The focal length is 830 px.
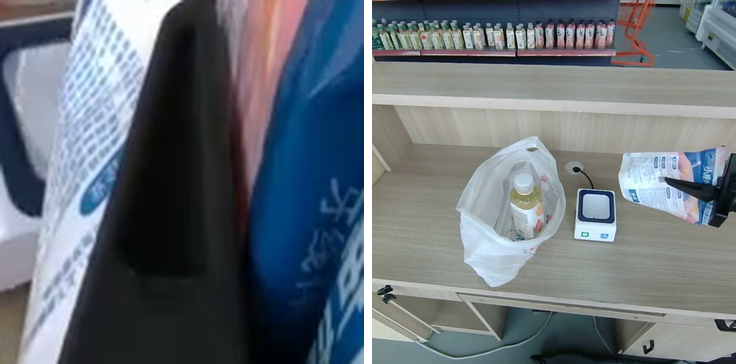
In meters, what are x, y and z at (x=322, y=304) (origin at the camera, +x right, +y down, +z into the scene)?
(0.012, 0.010, 0.074)

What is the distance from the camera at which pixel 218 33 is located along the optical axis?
9.6cm

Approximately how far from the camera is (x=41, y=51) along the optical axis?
13.08 inches

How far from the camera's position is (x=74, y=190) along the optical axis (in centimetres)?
12.2

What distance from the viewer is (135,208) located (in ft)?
0.27

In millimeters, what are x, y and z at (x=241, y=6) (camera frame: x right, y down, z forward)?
(7, -19, 88)

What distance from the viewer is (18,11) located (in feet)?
1.32

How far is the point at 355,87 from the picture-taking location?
0.06m

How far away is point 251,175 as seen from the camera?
0.08m

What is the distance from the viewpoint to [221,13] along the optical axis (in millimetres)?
97

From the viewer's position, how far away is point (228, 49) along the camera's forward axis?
0.306 feet
